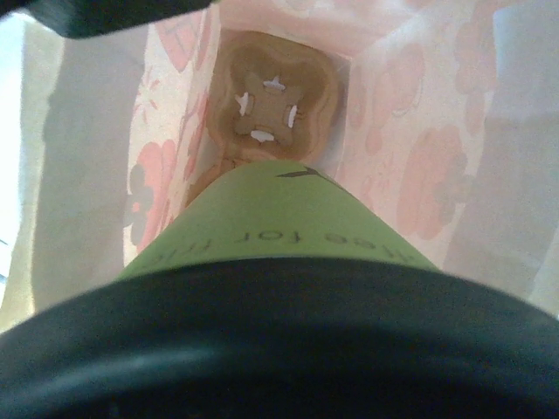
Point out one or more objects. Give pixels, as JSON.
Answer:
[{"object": "brown pulp cup carrier", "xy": [272, 108]}]

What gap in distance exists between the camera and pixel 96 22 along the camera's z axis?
58mm
